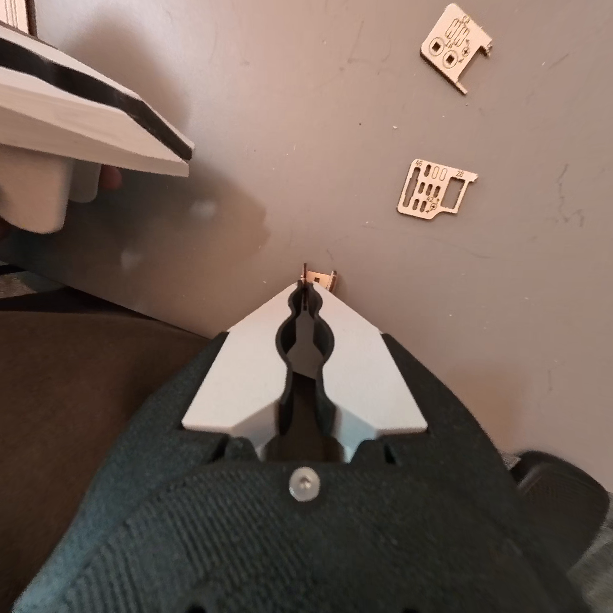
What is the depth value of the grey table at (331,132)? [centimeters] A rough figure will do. 14 centimeters
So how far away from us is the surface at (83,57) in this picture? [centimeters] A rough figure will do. 14 centimeters
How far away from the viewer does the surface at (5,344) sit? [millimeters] 115 millimeters
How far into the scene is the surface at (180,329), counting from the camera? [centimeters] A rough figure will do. 18 centimeters
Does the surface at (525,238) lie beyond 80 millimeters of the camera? yes
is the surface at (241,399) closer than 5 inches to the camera yes
